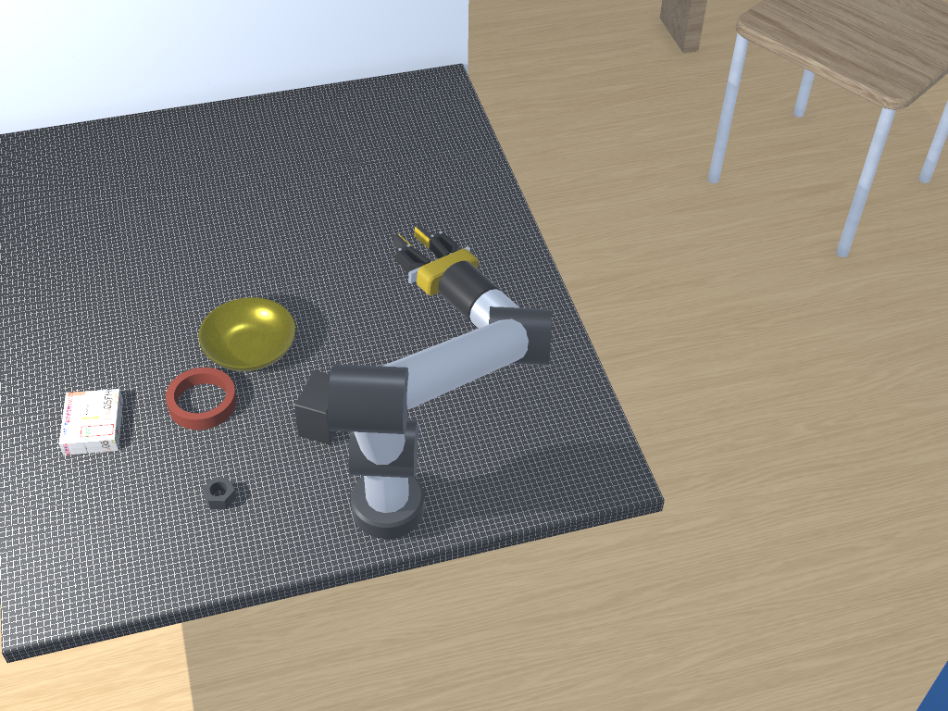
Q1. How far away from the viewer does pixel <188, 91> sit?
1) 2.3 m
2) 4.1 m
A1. 1

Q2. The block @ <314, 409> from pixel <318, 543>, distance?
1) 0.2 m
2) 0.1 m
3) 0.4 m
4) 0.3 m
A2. 1

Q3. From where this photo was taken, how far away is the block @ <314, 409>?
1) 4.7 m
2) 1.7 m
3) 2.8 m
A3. 2

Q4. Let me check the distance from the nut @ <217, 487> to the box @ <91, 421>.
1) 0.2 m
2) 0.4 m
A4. 1

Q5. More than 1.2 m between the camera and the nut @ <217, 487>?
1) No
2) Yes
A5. 2

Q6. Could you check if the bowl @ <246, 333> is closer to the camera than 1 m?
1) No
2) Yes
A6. 1

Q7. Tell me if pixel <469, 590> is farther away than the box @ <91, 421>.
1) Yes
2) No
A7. 1

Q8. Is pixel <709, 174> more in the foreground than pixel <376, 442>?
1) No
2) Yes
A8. 1

